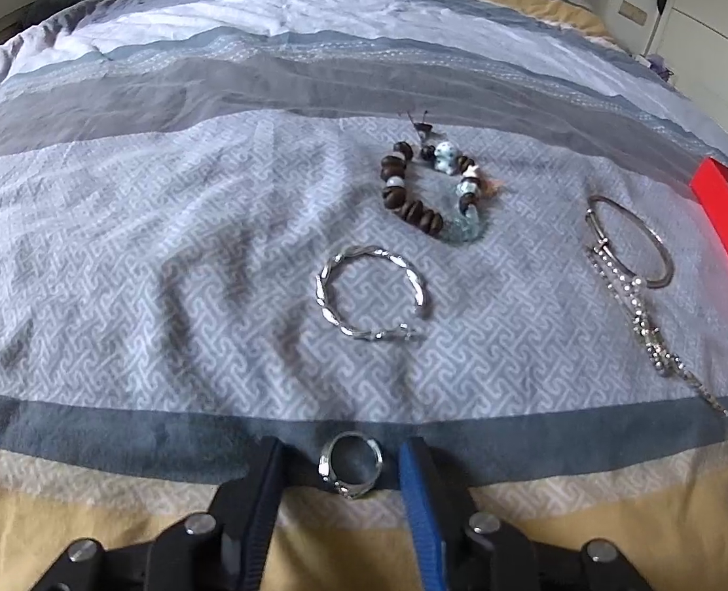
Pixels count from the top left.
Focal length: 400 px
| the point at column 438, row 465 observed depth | 11 centimetres |
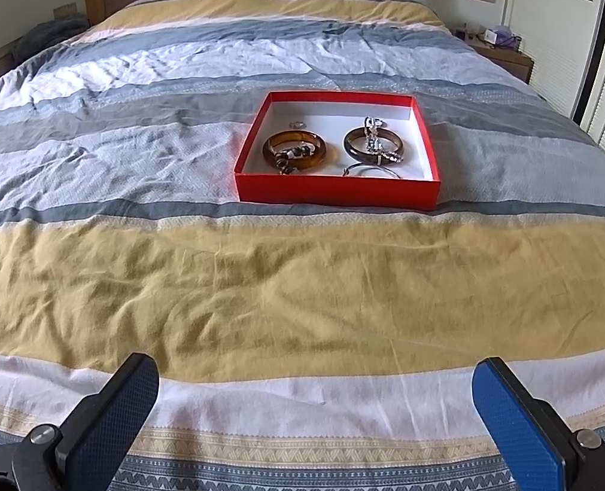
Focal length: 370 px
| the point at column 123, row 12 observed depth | 127 centimetres |
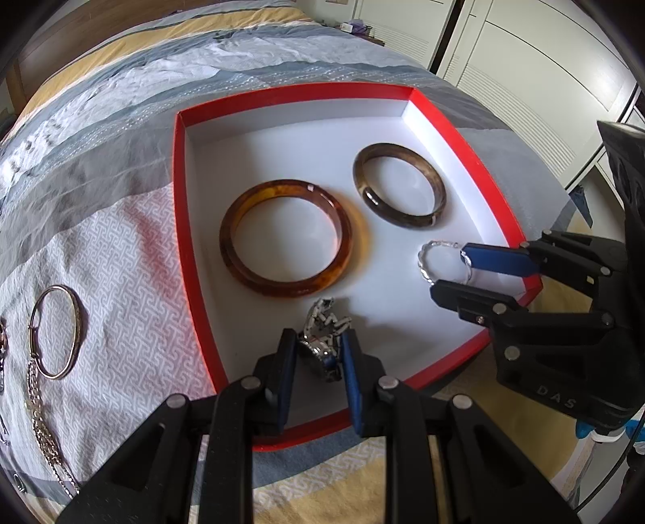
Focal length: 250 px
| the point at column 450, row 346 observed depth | 13 centimetres |
